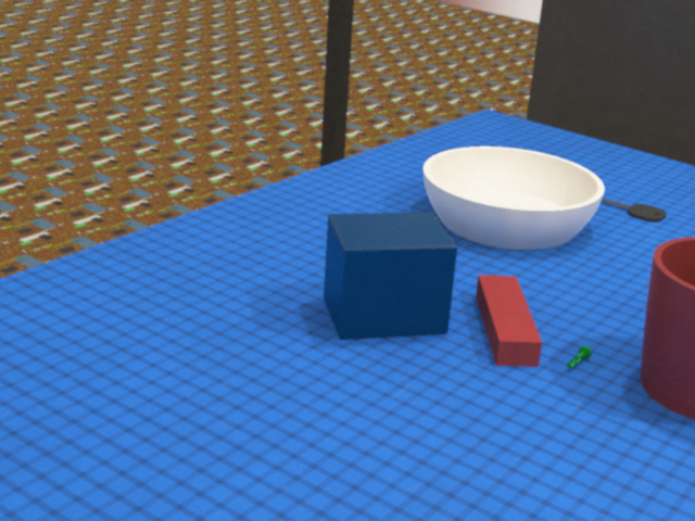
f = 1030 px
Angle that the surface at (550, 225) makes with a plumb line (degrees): 18
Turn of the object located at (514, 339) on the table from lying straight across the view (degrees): 89
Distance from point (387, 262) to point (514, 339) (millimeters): 77
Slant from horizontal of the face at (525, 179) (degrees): 63
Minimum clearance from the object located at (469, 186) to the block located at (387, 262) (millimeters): 77
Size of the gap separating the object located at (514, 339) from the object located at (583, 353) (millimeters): 14
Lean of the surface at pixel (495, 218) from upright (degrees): 15
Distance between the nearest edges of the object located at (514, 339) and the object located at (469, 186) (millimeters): 61
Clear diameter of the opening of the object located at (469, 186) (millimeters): 116
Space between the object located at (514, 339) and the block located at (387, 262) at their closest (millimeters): 22
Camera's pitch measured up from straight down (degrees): 65
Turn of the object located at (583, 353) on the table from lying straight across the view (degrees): 52
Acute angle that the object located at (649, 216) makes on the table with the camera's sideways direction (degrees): 35
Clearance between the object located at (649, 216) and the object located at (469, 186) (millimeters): 36
